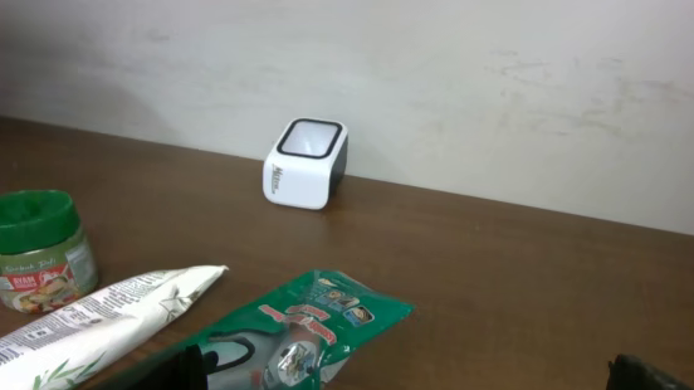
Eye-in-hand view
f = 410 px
Facing the camera, which way do I nudge the green-lidded jar so it gets nearer the green packet near (278, 347), my left or right?
left
Cropping steadily from the left border, which object starts losing pixels first: the green packet near (278, 347) or the green-lidded jar?
the green-lidded jar
In a Cartesian frame with y pointing up over the image, would subtracting the y of the green packet near (278, 347) from the y of the green-lidded jar give a negative or positive number?
positive
